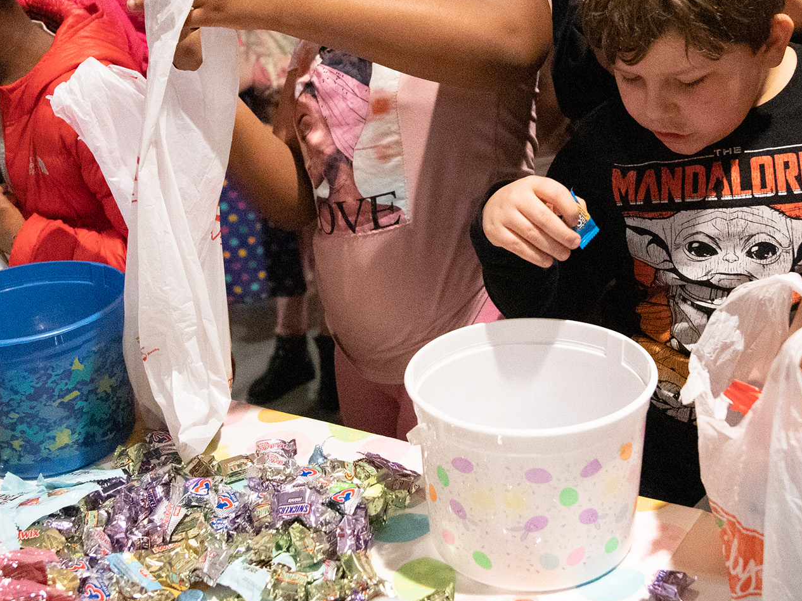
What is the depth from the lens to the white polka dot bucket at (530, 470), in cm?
110.4
